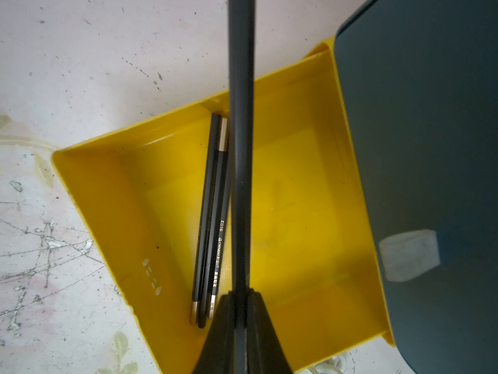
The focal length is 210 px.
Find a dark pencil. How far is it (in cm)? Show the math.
Pixel: (221, 155)
Opposite edges: (202, 327), (227, 119)
Size in the image = sqrt((227 - 202)^2 + (327 - 119)^2) = 209 px
True size: about 17.6 cm
Distance = focal length * true size / size in the image = 210 * 17.6 / 209 = 17.7 cm
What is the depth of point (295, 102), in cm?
18.0
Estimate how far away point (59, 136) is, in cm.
16.4
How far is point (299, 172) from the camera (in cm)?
19.0
